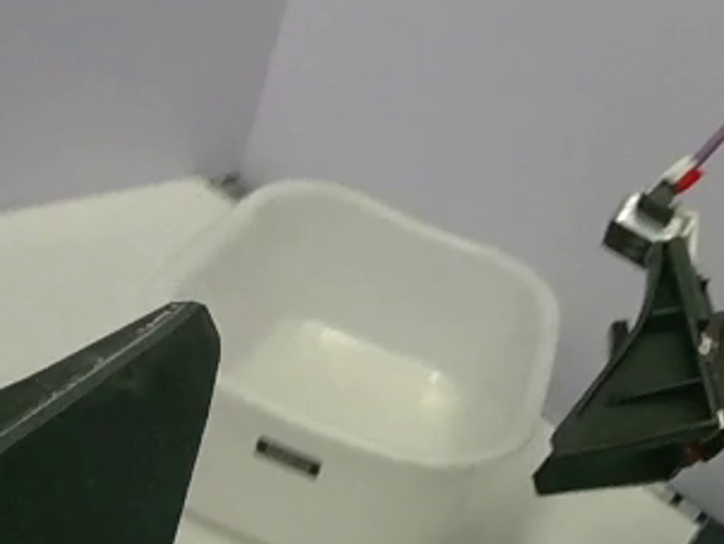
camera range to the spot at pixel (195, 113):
112 centimeters
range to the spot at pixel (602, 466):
53 centimeters
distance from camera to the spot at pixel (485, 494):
83 centimeters
